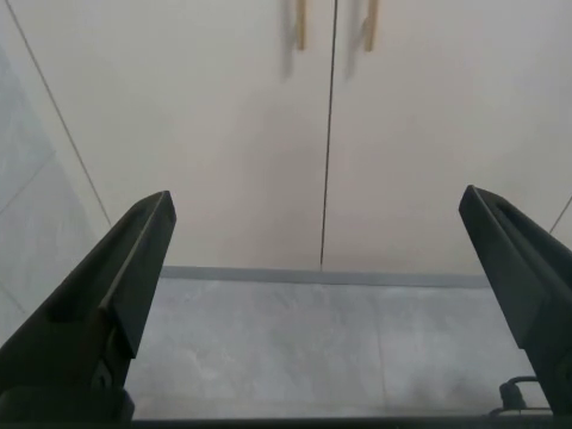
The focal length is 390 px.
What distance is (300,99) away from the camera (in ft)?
1.741

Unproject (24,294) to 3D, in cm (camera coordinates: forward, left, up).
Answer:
(56.5, 38.3, -11.8)

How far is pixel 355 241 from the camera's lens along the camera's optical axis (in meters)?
0.716

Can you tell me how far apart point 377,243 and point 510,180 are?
24.1 centimetres

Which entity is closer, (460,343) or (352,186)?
(352,186)

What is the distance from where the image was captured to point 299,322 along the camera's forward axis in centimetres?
80.6

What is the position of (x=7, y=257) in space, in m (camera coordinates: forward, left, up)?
(0.531, 0.382, -0.060)

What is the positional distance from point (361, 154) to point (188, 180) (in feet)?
0.922

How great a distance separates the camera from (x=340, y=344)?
0.772m

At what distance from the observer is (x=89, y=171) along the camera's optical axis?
64.1 cm

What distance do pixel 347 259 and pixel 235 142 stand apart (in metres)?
0.321

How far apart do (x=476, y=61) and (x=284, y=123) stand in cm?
25.9

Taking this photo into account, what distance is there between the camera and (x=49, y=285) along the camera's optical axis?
0.618 meters

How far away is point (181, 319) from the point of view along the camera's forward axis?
0.818m

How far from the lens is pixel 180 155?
0.608 metres

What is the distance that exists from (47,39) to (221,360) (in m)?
0.597

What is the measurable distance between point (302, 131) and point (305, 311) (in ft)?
1.364

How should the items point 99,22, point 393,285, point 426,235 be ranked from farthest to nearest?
point 393,285
point 426,235
point 99,22

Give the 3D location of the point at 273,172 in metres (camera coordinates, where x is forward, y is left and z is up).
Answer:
(0.619, 0.020, 0.067)

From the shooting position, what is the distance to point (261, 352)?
76.4 centimetres

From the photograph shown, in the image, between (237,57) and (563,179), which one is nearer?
(237,57)

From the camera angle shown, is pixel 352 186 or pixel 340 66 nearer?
pixel 340 66

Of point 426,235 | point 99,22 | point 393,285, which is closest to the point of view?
point 99,22
